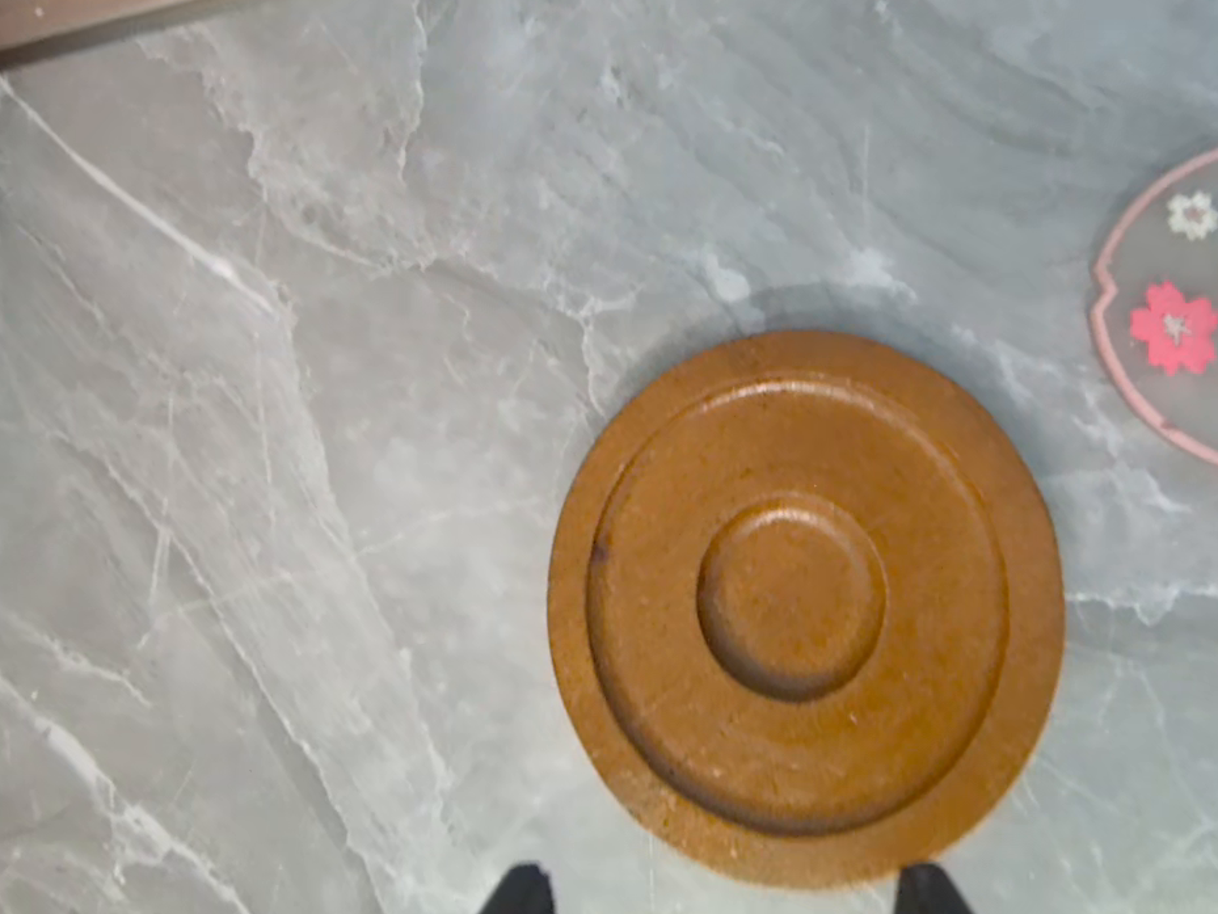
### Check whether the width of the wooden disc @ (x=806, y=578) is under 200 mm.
Yes.

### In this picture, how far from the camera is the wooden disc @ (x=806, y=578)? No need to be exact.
About 192 mm.

